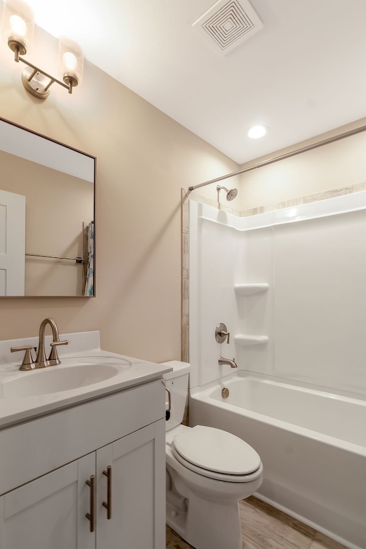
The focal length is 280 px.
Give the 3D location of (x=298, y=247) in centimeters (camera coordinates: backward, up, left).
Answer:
(-229, 22, -94)

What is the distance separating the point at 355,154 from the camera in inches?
82.4

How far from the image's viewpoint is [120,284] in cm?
164

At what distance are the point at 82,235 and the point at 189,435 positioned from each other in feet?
3.90

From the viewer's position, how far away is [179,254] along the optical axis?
205 cm

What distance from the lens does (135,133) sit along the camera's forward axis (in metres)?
1.78

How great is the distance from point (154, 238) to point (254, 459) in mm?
1330

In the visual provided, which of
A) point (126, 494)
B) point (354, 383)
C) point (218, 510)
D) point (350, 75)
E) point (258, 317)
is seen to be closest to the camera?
point (126, 494)

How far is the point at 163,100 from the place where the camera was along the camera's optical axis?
6.13 ft

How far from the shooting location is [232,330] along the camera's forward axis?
8.11 feet

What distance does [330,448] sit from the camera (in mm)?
1427

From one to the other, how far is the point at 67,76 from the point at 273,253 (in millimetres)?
1895

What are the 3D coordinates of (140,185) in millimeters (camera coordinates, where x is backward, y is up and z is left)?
(-1797, 569, 271)

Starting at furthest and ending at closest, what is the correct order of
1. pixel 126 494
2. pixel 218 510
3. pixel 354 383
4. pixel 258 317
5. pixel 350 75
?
pixel 258 317
pixel 354 383
pixel 350 75
pixel 218 510
pixel 126 494

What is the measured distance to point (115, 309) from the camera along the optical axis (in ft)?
5.29

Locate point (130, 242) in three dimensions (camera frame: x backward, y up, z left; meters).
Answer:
(-1.71, 0.19, 0.32)

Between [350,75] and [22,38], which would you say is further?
[350,75]

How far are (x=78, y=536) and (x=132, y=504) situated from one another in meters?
0.21

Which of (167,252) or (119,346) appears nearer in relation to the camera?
(119,346)

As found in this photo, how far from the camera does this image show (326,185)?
2.22 m

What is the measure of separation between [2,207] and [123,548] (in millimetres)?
1344

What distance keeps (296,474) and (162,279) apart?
135cm

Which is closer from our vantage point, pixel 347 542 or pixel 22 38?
pixel 22 38
